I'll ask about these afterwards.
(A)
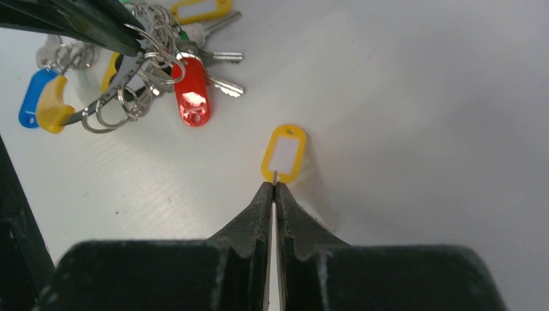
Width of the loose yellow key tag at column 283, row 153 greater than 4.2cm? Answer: No.
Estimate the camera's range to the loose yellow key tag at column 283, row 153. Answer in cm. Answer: The loose yellow key tag at column 283, row 153 appears at a camera distance of 17.4cm.
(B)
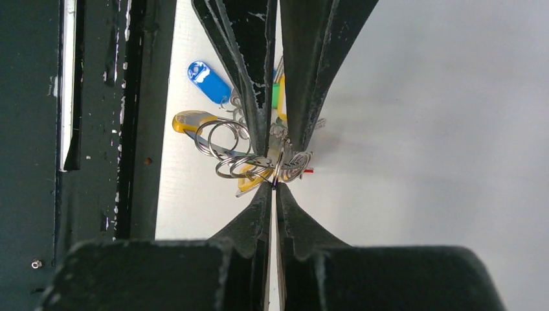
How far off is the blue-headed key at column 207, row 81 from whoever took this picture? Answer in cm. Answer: The depth at the blue-headed key at column 207, row 81 is 27.4cm.
